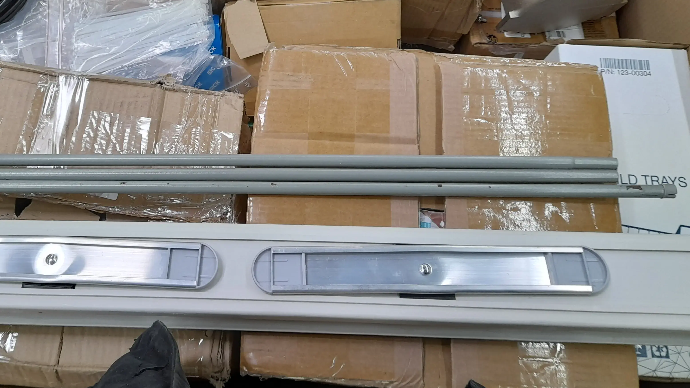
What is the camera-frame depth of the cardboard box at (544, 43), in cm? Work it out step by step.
Opposite edges: (461, 38), (618, 37)
Real size across the line of sight ≈ 25.2 cm
Size in pixels = √((618 - 461)² + (38 - 37)²) = 157 px
Focal length ≈ 640 px
Distance = focal length × real size / size in pixels = 640 × 25.2 / 157 = 102.7 cm
